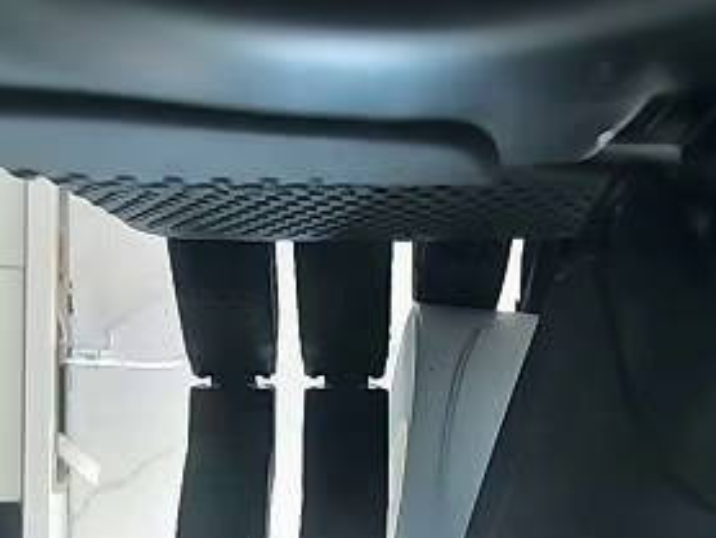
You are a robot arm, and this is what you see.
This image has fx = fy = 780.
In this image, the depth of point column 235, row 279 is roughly 126 millimetres.
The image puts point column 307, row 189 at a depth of 76 millimetres.
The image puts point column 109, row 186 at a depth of 78 millimetres.
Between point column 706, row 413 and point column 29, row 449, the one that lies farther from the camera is point column 29, row 449.
